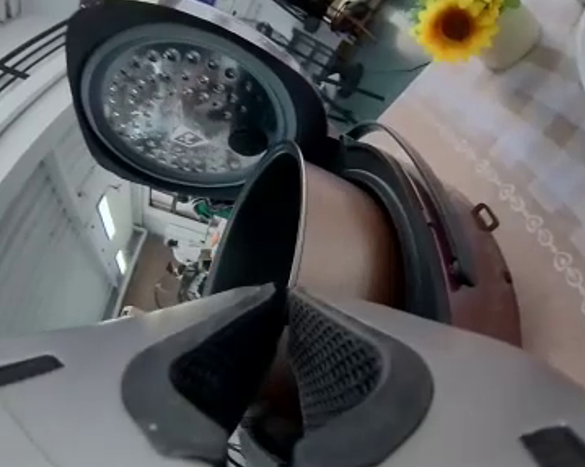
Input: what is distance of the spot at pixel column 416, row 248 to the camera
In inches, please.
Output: About 5.6 in.
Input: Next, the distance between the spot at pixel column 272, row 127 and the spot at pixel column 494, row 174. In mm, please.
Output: That's roughly 271 mm.
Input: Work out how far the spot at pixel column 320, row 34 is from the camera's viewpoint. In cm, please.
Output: Roughly 222.5 cm from the viewpoint.
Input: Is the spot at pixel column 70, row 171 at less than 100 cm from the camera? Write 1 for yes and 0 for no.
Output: 0
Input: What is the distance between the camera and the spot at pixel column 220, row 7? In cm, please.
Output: Its depth is about 194.3 cm.
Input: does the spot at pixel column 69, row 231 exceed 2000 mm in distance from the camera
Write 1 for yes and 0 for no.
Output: 1
